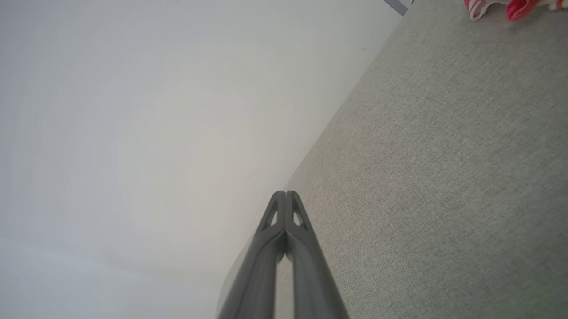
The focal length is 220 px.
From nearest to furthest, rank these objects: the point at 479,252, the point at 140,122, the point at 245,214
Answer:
1. the point at 479,252
2. the point at 140,122
3. the point at 245,214

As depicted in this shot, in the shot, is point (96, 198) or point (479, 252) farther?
point (96, 198)

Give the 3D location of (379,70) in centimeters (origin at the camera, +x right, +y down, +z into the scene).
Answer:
(14.4, -13.2, 32.5)

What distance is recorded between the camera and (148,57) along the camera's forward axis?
43.9 centimetres

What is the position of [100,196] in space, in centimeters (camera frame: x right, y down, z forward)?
(-47.8, 9.8, 55.8)

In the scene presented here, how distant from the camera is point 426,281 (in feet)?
0.495

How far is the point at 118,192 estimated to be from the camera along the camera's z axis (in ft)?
1.840

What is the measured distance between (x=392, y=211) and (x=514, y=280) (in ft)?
0.301

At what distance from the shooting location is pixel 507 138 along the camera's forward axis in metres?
0.137

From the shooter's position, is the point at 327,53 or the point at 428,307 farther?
the point at 327,53

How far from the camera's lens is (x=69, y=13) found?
382mm

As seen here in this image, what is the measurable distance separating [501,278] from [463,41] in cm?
20.2

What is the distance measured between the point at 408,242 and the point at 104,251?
850mm

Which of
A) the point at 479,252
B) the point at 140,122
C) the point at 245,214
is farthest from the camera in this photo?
the point at 245,214

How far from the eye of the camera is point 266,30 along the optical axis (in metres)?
0.459

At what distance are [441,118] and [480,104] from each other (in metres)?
0.030

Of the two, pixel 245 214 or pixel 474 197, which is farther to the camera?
pixel 245 214

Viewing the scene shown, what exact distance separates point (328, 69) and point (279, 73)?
0.116 meters

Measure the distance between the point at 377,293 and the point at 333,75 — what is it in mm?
461

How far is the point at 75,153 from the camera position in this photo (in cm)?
50.3

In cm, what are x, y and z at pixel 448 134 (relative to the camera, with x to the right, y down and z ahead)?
(13.6, -2.0, 17.6)

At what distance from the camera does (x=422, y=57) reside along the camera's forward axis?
24.5cm

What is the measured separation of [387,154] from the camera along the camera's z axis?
0.229 m
